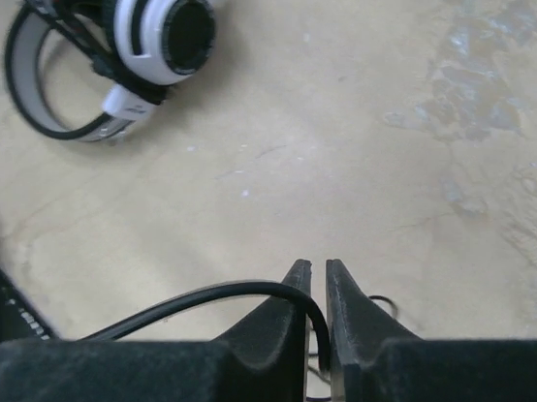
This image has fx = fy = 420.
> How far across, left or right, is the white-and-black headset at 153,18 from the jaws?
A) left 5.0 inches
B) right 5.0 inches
A
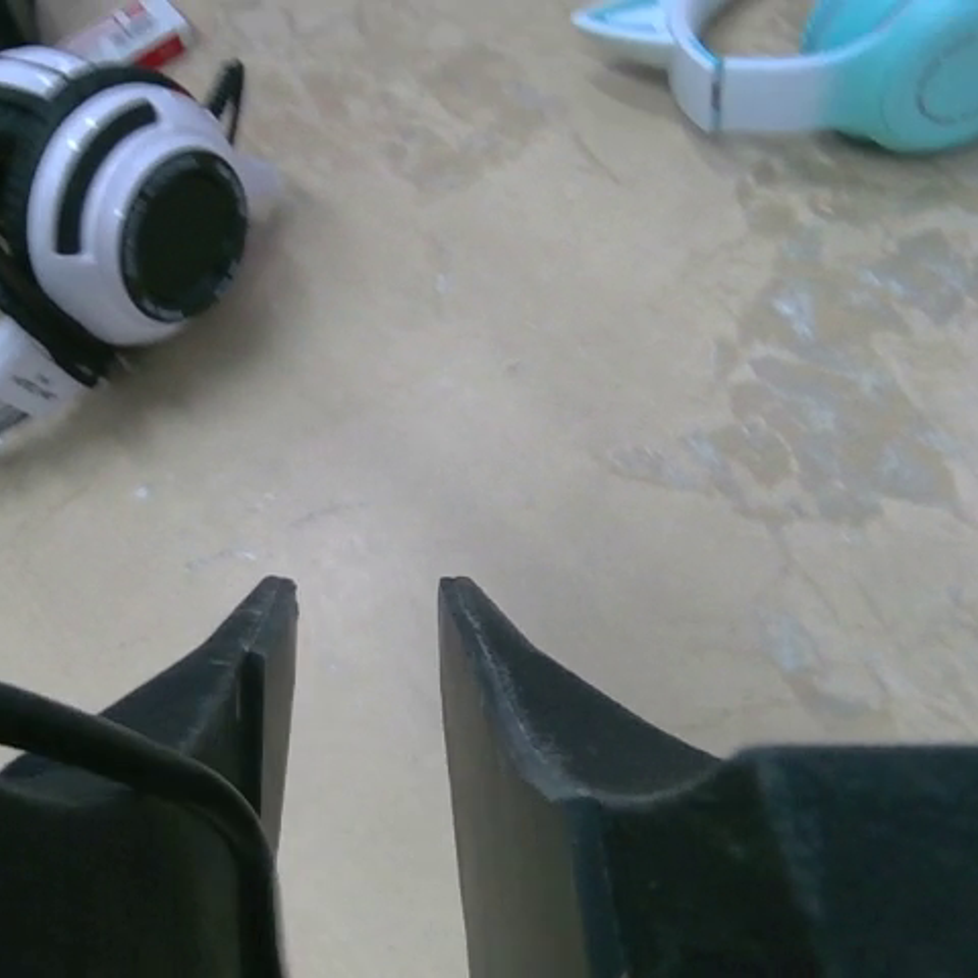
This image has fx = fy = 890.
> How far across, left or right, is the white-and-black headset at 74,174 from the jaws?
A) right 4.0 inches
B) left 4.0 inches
B
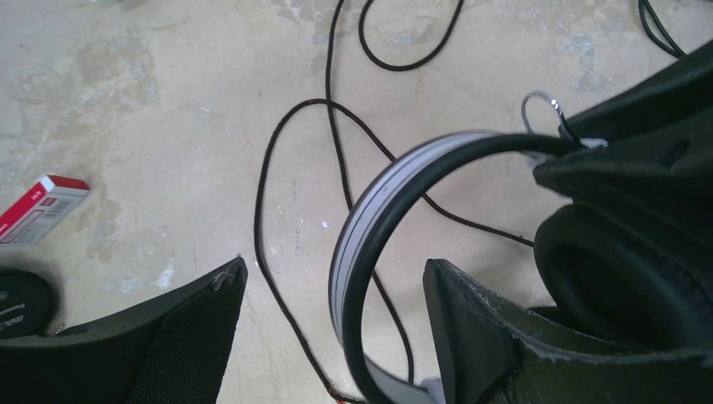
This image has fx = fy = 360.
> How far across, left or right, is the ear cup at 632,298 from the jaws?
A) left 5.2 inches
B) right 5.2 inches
B
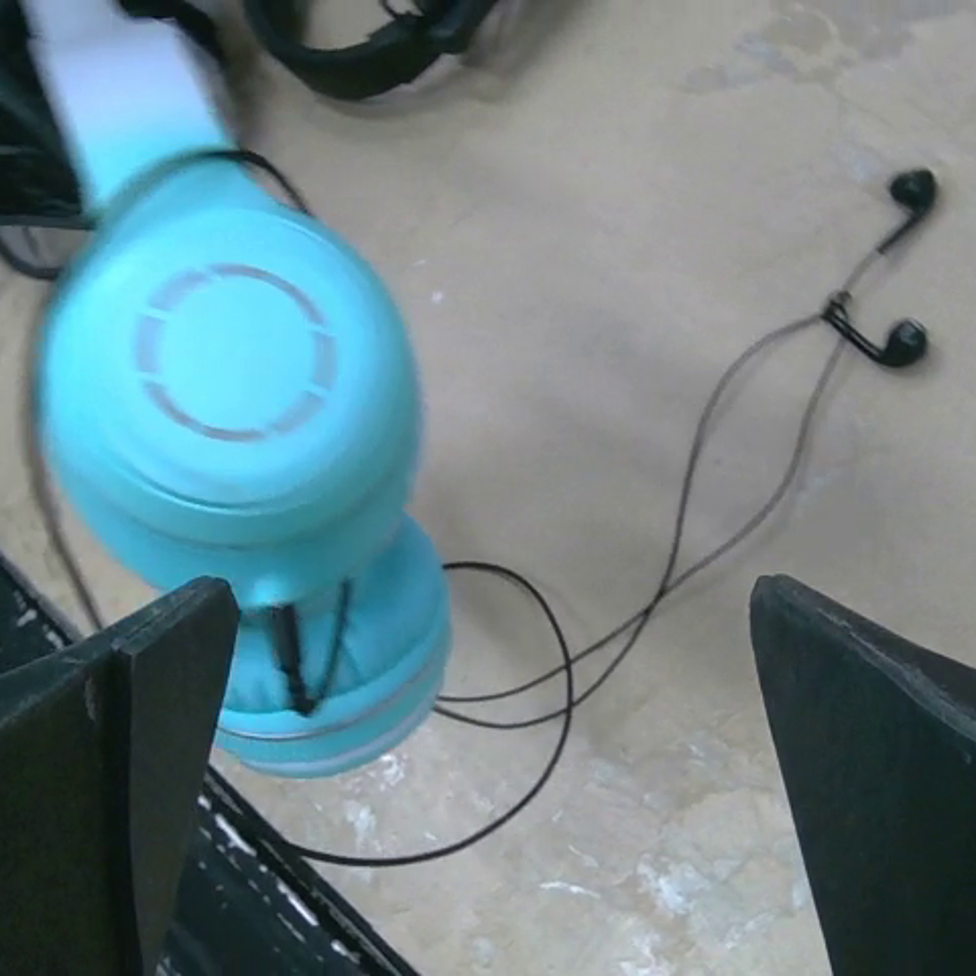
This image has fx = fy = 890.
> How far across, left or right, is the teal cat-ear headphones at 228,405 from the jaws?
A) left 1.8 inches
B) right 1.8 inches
A
